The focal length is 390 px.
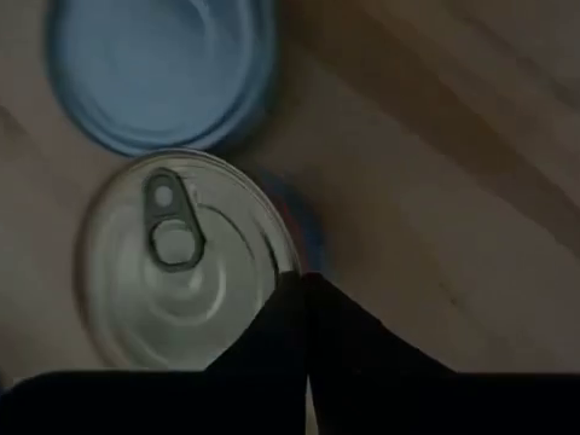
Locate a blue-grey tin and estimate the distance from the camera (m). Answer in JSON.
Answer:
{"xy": [162, 67], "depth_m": 0.137}

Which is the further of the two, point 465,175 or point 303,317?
point 465,175

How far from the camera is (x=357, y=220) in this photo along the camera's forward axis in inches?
6.47

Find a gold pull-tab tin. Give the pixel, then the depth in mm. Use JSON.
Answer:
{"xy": [185, 261], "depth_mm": 131}

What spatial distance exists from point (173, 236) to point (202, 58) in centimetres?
6.3

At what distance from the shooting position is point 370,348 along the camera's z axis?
6.4cm

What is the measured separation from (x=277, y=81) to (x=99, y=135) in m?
0.073

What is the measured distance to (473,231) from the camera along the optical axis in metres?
0.161

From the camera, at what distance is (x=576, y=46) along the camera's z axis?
0.153 meters

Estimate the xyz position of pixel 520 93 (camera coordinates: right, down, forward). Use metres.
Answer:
(0.088, -0.048, 0.155)

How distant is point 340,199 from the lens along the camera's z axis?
0.539ft

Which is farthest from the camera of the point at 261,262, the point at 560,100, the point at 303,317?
the point at 560,100

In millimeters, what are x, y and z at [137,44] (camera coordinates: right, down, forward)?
(-54, -62, 136)

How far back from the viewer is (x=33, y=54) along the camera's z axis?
172mm

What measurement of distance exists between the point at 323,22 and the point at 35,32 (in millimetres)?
130

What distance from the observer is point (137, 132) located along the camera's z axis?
0.461 ft

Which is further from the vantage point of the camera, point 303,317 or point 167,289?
point 167,289

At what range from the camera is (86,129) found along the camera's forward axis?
0.142 meters

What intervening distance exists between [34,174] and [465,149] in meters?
0.190
